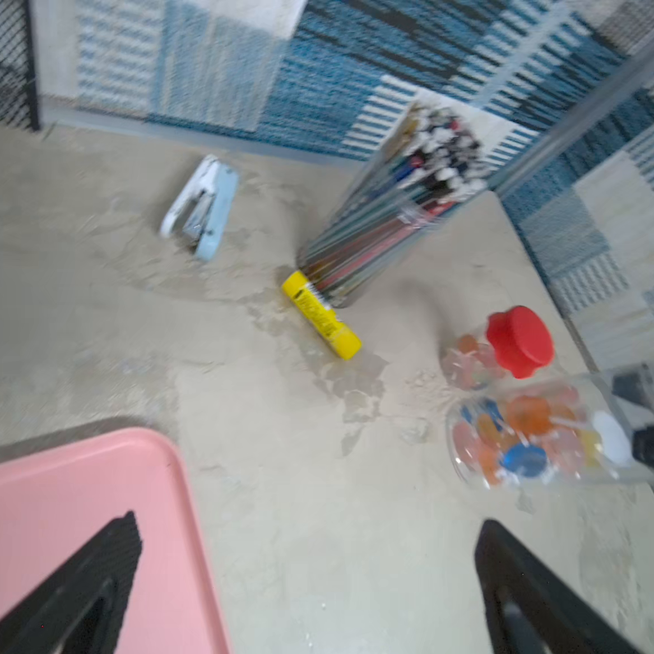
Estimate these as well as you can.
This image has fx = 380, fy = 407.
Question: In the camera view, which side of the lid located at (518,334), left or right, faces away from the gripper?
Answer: right

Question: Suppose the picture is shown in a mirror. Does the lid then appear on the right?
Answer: no

